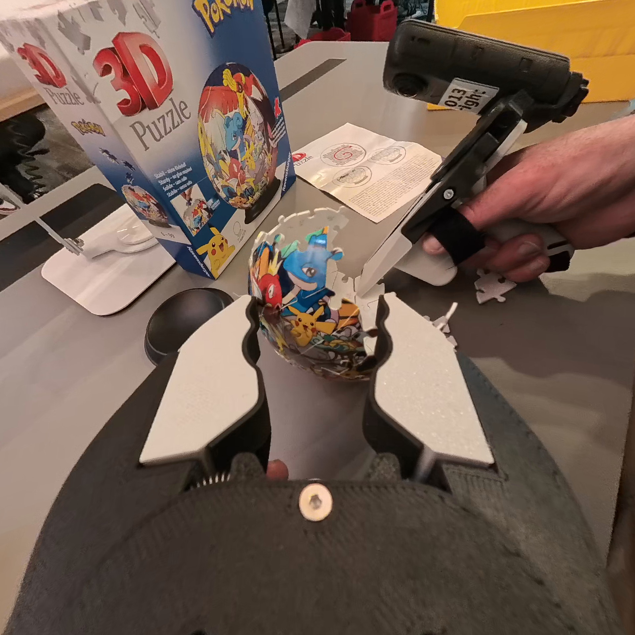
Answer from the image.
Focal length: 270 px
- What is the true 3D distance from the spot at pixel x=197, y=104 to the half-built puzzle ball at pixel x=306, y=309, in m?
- 0.199 metres
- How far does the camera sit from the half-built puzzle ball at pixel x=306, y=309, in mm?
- 135 millimetres
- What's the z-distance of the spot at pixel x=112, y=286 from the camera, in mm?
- 295 millimetres
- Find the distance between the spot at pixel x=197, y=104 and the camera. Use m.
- 0.209 metres
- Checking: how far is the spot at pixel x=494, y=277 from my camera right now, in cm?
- 23.6 centimetres
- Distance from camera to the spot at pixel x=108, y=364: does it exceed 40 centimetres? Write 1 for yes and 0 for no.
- 0
